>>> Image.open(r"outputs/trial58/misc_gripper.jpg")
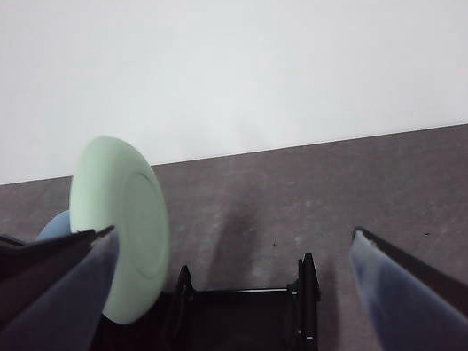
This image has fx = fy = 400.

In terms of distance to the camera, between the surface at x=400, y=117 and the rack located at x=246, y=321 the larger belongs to the surface at x=400, y=117.
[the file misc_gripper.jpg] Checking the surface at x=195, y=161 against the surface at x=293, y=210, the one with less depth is the surface at x=293, y=210.
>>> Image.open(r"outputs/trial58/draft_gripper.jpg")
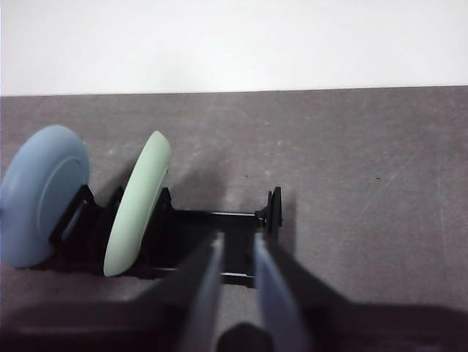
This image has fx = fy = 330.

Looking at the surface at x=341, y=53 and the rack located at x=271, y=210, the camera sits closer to the rack located at x=271, y=210.
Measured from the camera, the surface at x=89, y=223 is 52 cm away.
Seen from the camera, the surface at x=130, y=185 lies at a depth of 35 cm.
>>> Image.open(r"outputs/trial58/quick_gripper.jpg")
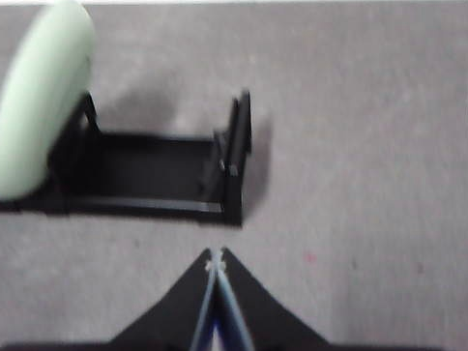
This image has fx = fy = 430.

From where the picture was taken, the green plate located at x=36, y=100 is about 32 cm away.
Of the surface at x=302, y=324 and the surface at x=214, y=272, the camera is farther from the surface at x=214, y=272.
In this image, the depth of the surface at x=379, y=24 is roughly 67 cm.
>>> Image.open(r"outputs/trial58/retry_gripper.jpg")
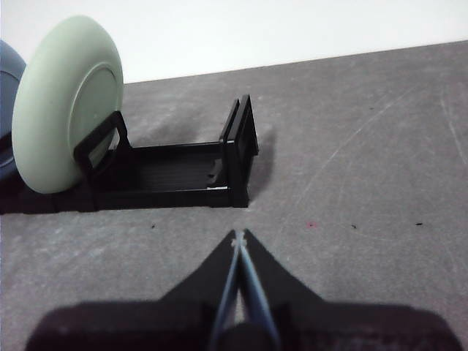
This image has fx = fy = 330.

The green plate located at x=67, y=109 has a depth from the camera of 31 cm.
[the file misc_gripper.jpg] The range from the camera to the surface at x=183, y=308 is 55 cm.
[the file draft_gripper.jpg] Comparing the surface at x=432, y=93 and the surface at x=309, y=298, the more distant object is the surface at x=432, y=93.
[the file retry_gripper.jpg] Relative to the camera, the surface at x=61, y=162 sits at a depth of 33 cm.
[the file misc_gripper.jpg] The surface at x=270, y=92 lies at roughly 80 cm from the camera.
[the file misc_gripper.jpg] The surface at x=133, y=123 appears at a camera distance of 88 cm.
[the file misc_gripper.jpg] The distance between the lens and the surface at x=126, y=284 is 36 cm.
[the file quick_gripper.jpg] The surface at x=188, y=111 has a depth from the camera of 54 cm.
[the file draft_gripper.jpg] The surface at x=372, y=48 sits 70 cm from the camera.
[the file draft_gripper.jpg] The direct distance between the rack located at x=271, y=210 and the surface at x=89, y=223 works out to 29 cm.
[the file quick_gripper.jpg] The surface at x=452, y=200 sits 43 cm from the camera.
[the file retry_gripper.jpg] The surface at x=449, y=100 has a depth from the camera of 46 cm.
